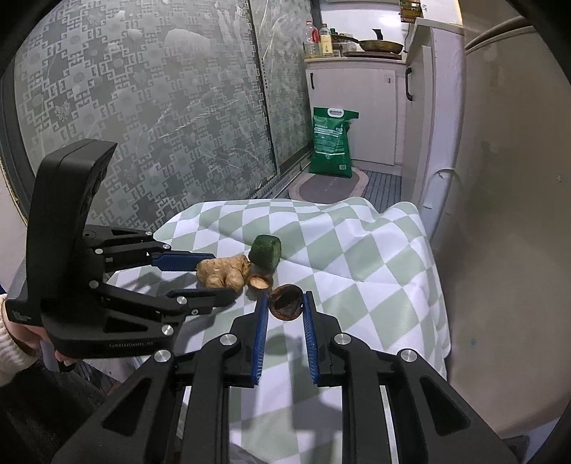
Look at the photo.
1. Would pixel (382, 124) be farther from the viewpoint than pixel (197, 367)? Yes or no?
yes
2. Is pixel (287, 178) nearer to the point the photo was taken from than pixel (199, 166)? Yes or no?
no
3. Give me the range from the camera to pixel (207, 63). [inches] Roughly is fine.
20 inches
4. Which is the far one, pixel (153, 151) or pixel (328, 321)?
pixel (153, 151)
